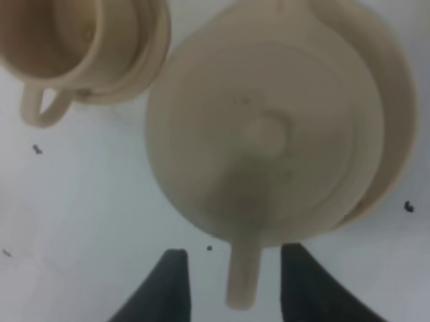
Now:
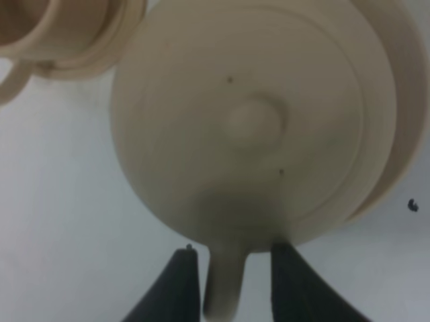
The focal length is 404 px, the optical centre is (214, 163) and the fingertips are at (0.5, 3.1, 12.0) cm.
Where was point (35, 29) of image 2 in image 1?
[82, 64]
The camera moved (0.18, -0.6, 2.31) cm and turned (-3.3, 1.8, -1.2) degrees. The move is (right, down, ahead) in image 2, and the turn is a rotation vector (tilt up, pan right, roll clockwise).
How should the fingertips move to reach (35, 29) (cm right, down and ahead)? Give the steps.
In image 1: (82, 64)
Lens distortion: small
With the camera's turn undone = (82, 64) rotated by (3.3, -1.8, 1.2) degrees = (68, 35)
Shift in x = 68 - 35 = 33 px
Pixels from centre = 68 - 214 = -146 px
Depth = (focal length * move right - pixels from centre * move ahead) / shift = (404 * 0.18 - (-146) * 2.31) / 33 = (72.72 - (-337.26)) / 33 = 409.98 / 33 = 12.4 cm
Right of the camera = (x - centre x) * depth / focal length = (35 - 214) * 12.4 / 404 = -5.5 cm
Down from the camera = (y - centre y) * depth / focal length = (29 - 163) * 12.4 / 404 = -4.1 cm
From the fingertips = (right, down, depth) - fingertips = (-5.5, -4.1, 12.4) - (0.5, 3.1, 12.0) = (-6.0, -7.2, 0.4) cm
Between the fingers? no
